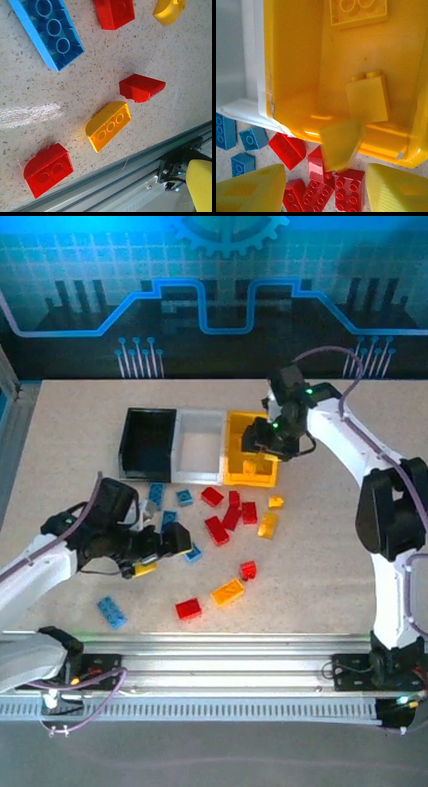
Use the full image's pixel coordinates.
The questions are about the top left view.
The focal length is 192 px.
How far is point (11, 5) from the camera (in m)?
0.144
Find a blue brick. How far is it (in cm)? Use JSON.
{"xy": [46, 25], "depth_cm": 14.3}
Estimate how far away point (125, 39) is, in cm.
23.1
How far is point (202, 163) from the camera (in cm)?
8.2
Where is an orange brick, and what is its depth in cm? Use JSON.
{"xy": [108, 126], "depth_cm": 23.1}
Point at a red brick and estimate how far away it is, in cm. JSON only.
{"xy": [48, 169], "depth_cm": 19.1}
